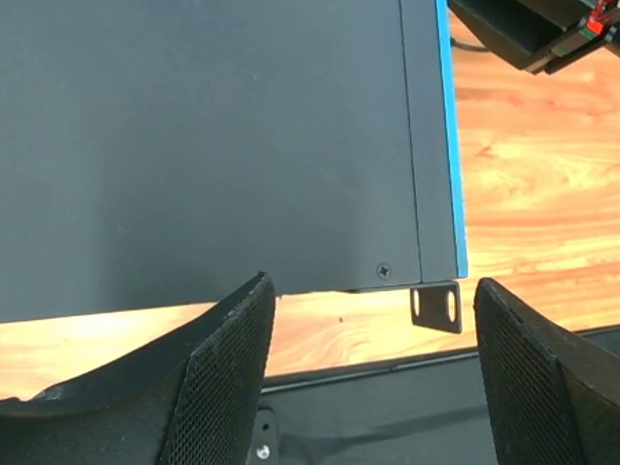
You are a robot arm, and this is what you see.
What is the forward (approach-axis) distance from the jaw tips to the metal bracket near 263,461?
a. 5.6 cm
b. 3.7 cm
a
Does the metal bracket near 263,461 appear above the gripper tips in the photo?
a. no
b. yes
a
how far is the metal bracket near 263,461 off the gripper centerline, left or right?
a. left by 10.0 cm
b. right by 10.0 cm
a
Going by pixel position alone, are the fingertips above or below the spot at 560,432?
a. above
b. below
a
